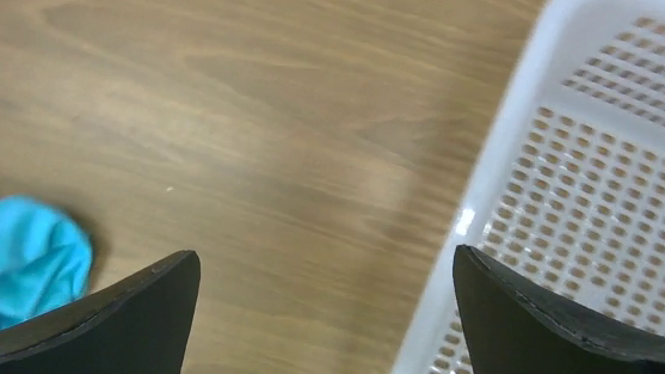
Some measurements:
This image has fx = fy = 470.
measured fingertip distance to the cloth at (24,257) (cm) = 25
